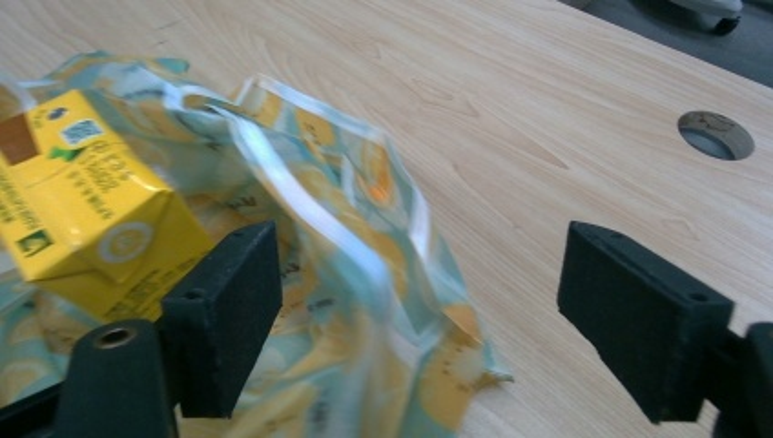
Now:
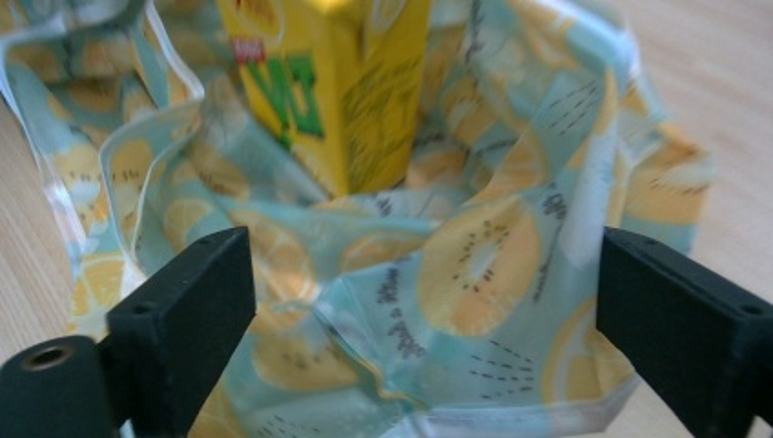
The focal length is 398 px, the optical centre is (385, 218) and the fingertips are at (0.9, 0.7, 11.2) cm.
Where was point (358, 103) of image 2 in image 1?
[136, 307]
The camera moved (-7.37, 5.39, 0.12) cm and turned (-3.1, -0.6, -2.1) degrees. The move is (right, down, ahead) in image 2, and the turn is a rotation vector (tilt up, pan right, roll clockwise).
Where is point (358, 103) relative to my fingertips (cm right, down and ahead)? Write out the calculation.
In image 1: (136, 307)
Lens distortion: small
Corrected for the turn = (136, 307) rotated by (3.1, 0.6, 2.1) degrees = (142, 275)
Disparity in x = 142 - 358 = -216 px
Pixels from centre = 142 - 385 = -243 px
Depth = (focal length * move right - pixels from centre * move ahead) / disparity = (398 * (-7.37) - (-243) * 0.12) / (-216) = (-2933.26 - (-29.16)) / (-216) = -2904.1 / (-216) = 13.4 cm
Right of the camera = (x - centre x) * depth / focal length = (358 - 385) * 13.4 / 398 = -0.9 cm
Down from the camera = (y - centre y) * depth / focal length = (103 - 218) * 13.4 / 398 = -3.9 cm
Offset = (right, down, depth) - fingertips = (-0.9, -3.9, 13.4) - (0.9, 0.7, 11.2) = (-1.8, -4.6, 2.2) cm
Would the fingertips close on that exact spot? no
